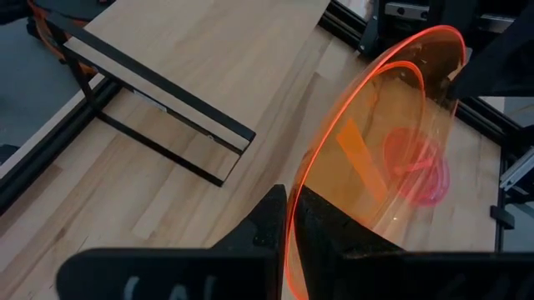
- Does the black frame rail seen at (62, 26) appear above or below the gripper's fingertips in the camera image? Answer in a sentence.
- The black frame rail seen at (62, 26) appears above the gripper's fingertips in the camera image.
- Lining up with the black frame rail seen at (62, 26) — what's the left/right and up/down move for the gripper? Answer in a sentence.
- Shift it 18.1 centimeters left and 7.9 centimeters up.
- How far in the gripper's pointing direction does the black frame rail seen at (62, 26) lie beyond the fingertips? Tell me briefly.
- 14.6 centimeters in the pointing direction.
